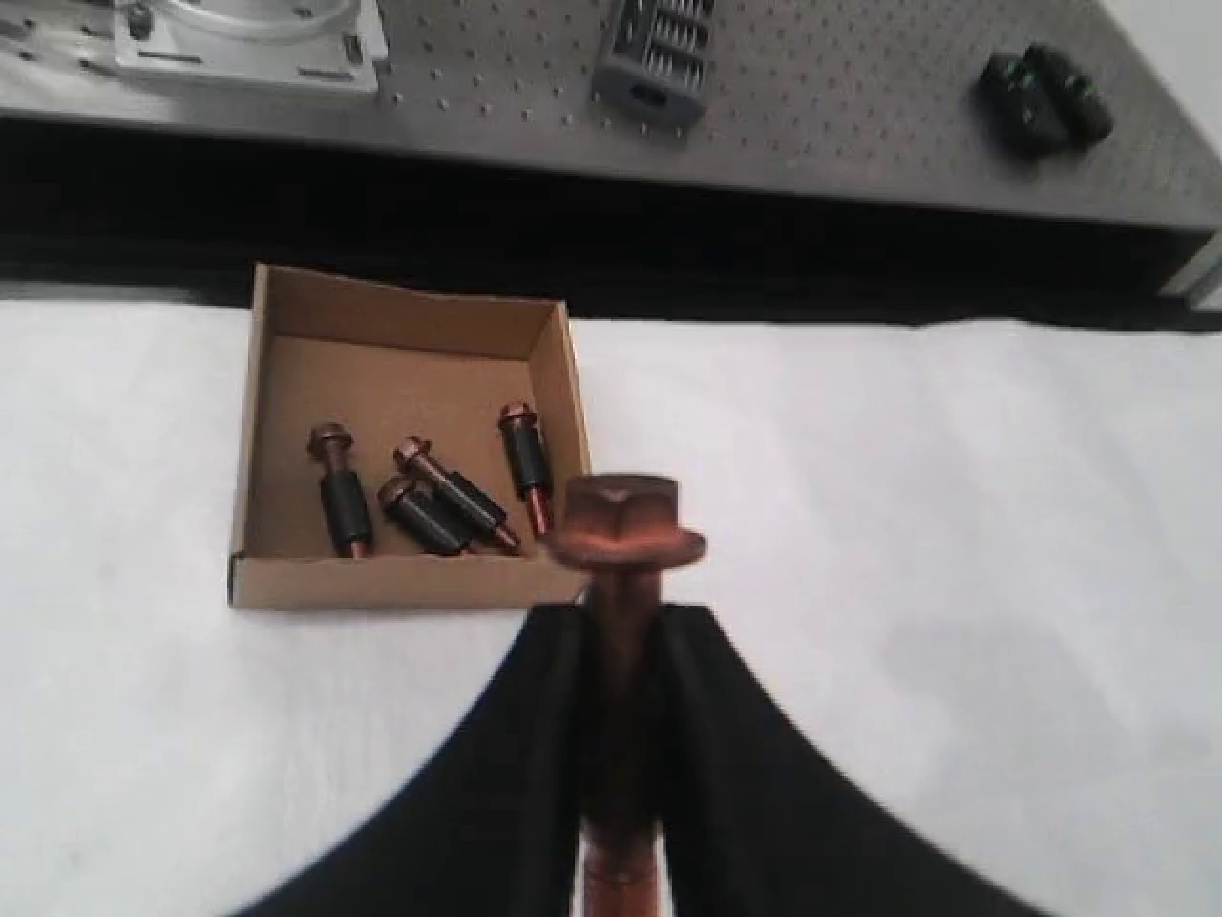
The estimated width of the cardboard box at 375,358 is 14.9cm.
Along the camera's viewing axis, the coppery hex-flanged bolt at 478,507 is 43.9cm out.
